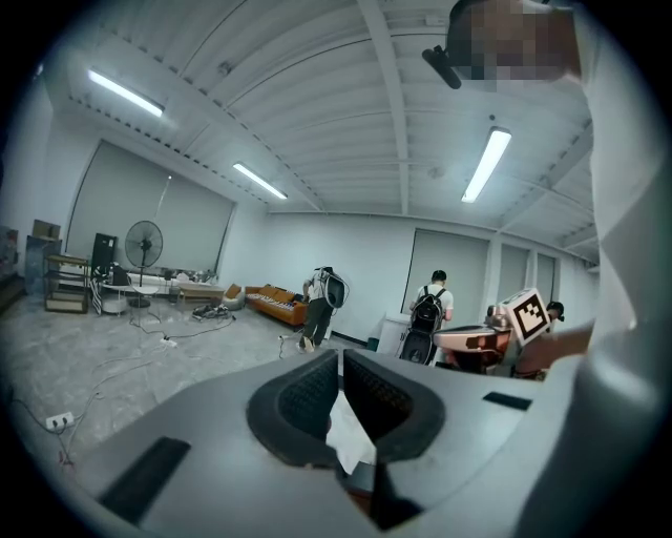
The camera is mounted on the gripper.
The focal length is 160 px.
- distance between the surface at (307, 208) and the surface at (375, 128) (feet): 9
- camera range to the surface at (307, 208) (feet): 12
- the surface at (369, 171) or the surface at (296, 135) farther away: surface at (369, 171)
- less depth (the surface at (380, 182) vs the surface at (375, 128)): surface at (375, 128)
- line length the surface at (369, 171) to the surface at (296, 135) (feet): 4
